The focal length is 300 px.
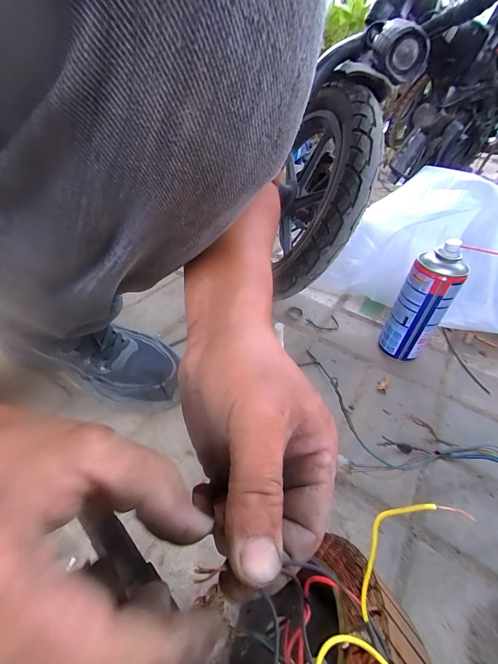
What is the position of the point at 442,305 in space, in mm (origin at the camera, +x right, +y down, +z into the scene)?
(277, -38, 433)

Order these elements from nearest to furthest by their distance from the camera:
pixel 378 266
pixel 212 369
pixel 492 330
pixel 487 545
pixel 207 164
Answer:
1. pixel 207 164
2. pixel 212 369
3. pixel 487 545
4. pixel 492 330
5. pixel 378 266

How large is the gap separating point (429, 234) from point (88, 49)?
612mm

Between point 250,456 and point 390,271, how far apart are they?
55.4 centimetres

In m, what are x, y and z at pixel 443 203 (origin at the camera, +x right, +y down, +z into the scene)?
(0.367, -0.242, 0.569)

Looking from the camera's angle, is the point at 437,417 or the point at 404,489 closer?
the point at 404,489

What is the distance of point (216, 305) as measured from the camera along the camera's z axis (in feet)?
0.589

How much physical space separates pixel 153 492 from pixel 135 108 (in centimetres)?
13.0

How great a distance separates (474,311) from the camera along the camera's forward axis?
0.491 m

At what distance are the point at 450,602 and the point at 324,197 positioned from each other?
17.23 inches

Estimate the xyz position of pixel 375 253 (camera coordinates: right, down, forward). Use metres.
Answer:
(0.248, -0.155, 0.592)

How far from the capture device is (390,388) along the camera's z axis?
16.75 inches

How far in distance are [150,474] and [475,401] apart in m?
0.466

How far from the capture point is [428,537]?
287mm

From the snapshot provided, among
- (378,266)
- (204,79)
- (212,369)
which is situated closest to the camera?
(204,79)

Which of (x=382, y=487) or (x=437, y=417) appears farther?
(x=437, y=417)

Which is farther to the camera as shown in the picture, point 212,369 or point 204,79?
point 212,369

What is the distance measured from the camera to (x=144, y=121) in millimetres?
104

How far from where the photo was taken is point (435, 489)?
12.60 inches

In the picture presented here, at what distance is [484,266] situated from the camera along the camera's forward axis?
1.722 feet

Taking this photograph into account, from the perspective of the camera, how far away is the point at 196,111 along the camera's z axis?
101 mm

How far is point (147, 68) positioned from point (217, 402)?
12.0 centimetres

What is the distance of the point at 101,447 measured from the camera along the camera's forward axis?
108mm
